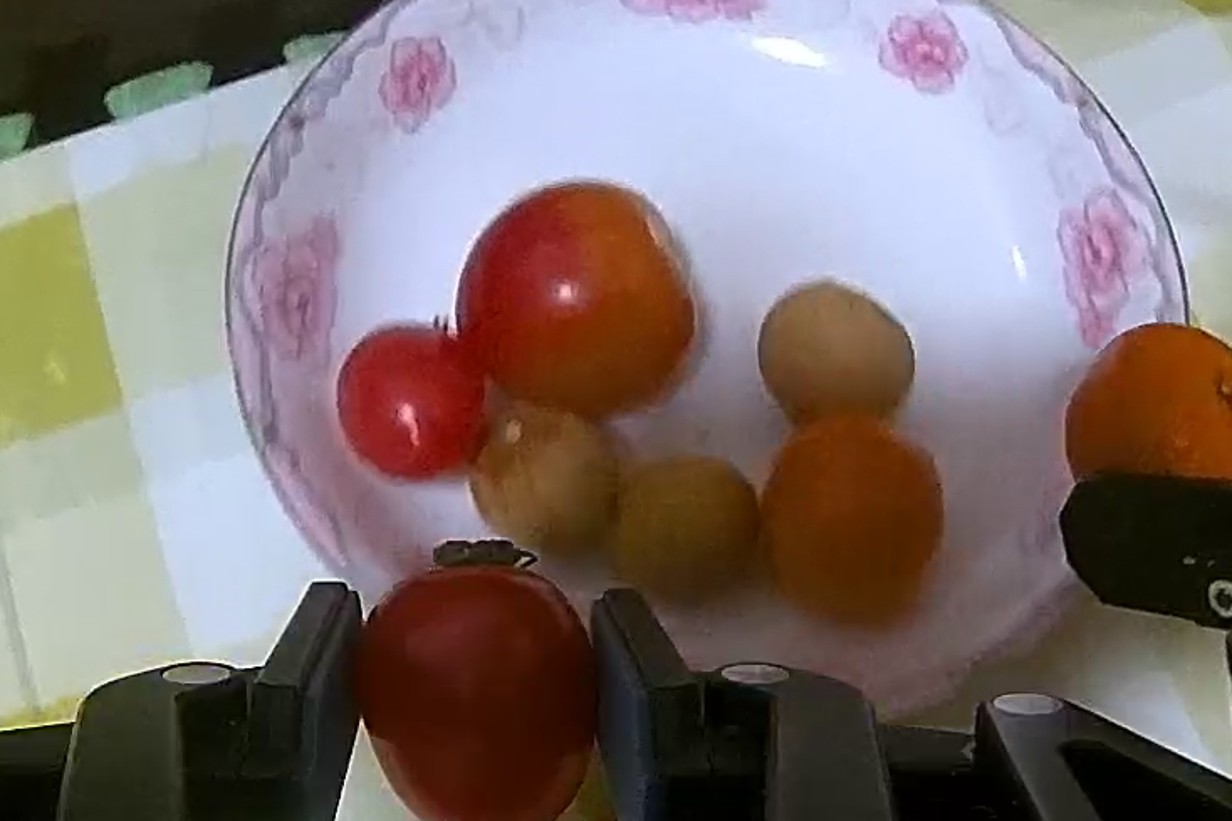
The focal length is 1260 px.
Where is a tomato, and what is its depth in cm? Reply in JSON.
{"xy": [472, 660], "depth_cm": 13.8}
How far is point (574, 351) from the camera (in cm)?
21.5
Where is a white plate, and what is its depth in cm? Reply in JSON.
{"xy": [818, 106], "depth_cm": 27.2}
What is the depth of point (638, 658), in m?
0.13
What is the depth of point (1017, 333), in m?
0.24
